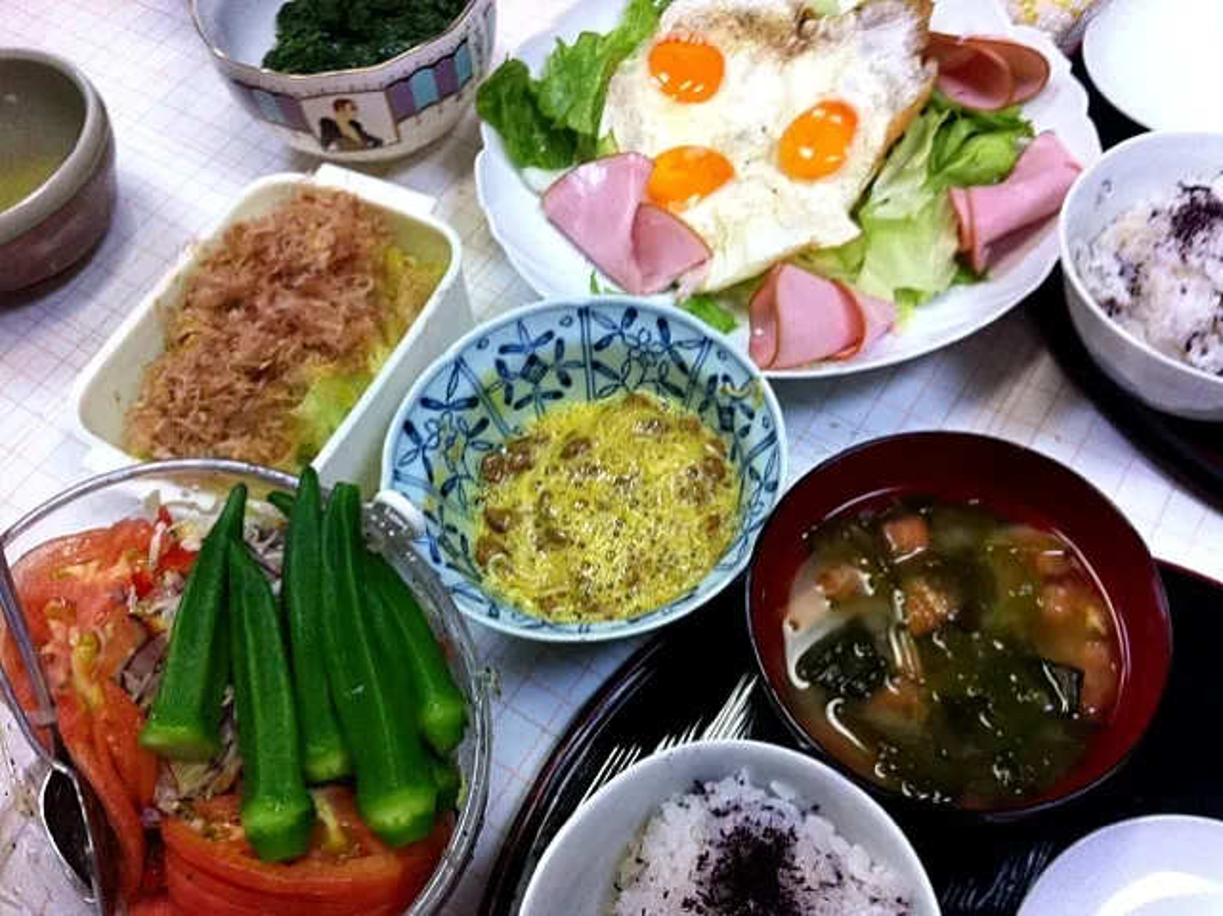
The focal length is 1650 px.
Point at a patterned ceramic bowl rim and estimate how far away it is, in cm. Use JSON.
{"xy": [612, 626], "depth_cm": 48.7}
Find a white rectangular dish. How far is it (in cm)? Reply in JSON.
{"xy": [375, 402], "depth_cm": 53.3}
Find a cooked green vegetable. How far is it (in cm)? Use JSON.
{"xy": [369, 687], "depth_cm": 45.8}
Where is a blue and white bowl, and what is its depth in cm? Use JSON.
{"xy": [547, 381], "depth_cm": 56.3}
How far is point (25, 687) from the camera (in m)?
0.458
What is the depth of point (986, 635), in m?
0.496
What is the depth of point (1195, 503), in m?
0.545
